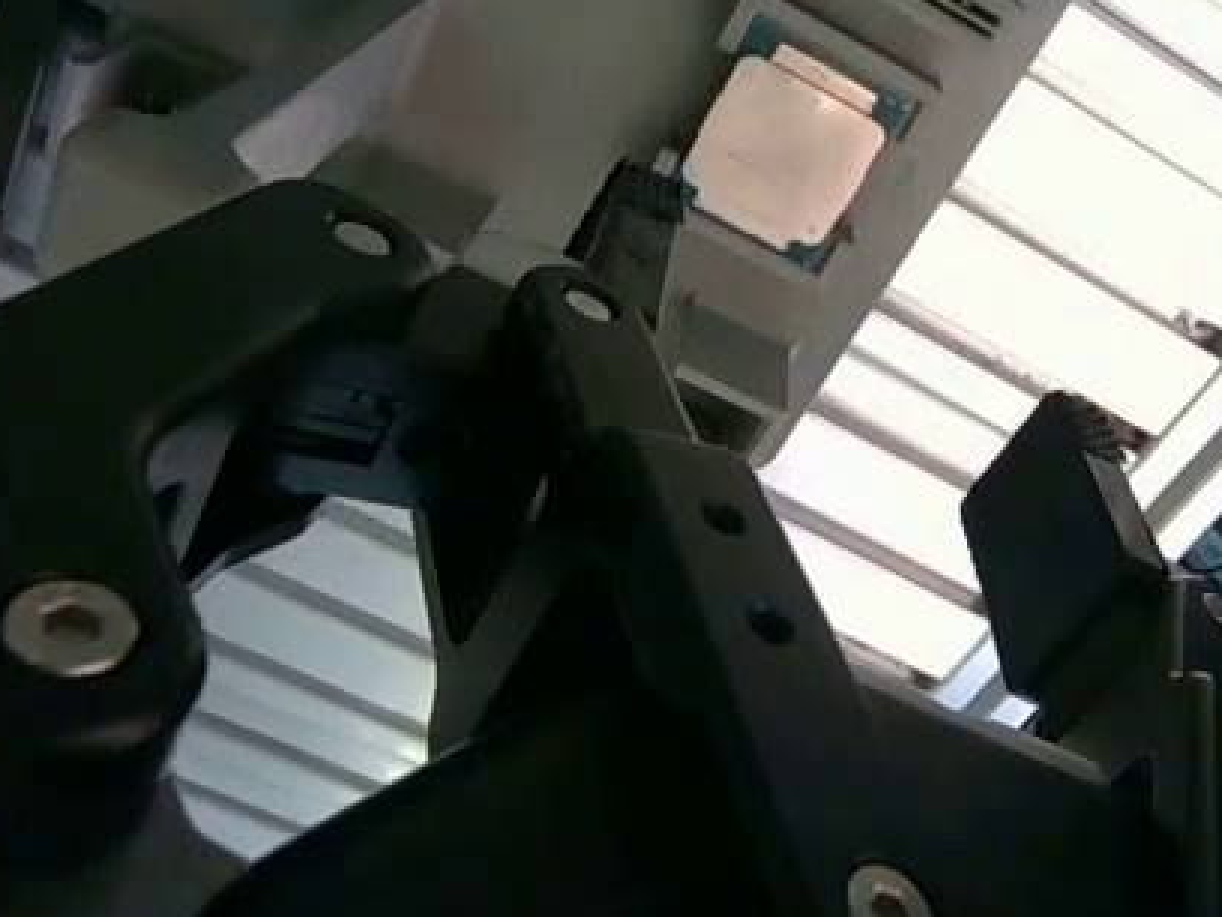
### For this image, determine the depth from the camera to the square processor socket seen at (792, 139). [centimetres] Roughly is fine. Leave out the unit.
30

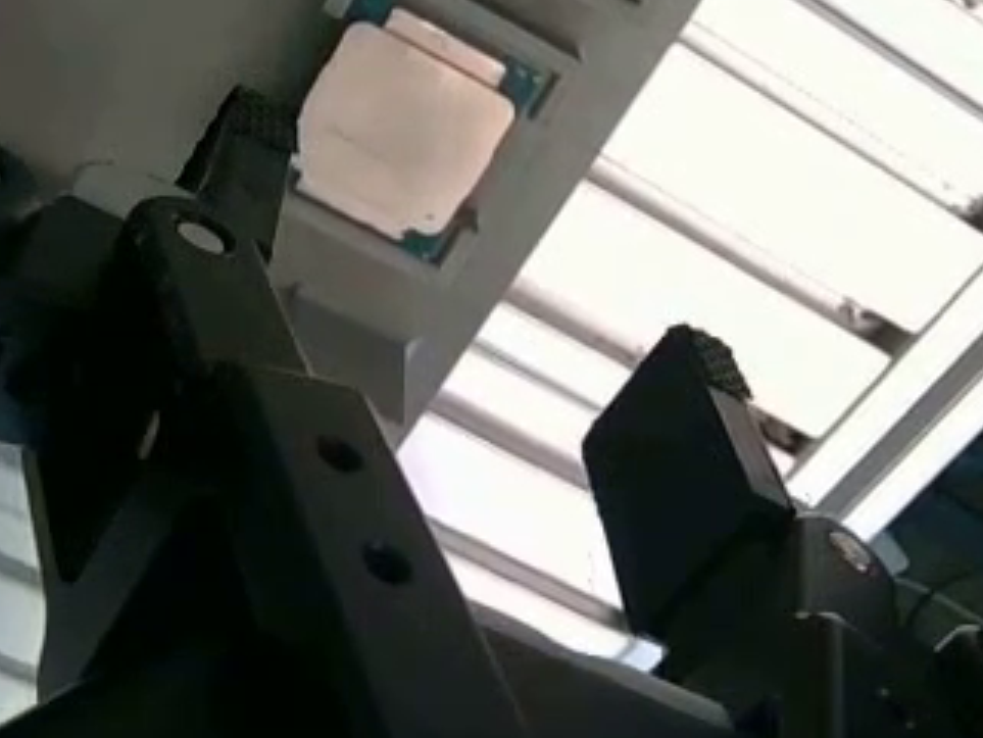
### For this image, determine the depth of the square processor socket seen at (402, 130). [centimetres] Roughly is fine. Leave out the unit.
27

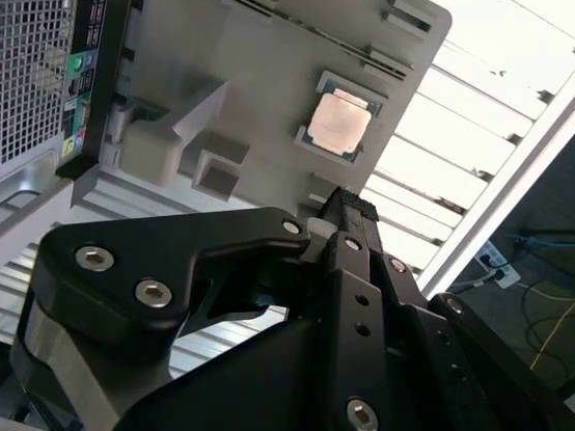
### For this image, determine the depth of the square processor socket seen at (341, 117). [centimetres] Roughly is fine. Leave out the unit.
33

